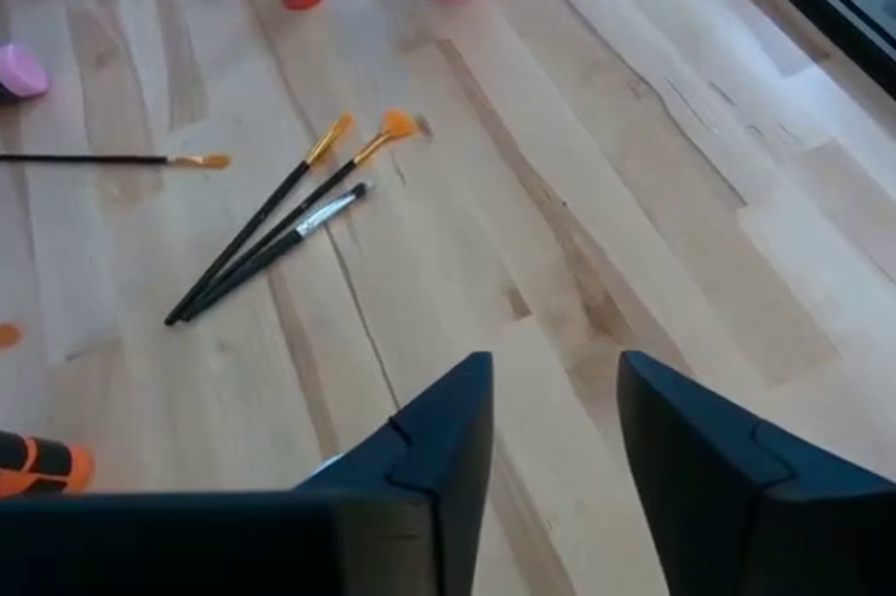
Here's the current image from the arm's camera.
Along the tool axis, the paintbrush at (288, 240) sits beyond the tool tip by 22.7 cm.
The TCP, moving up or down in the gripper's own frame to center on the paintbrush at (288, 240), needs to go 3.7 cm down.
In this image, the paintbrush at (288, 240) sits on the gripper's left.
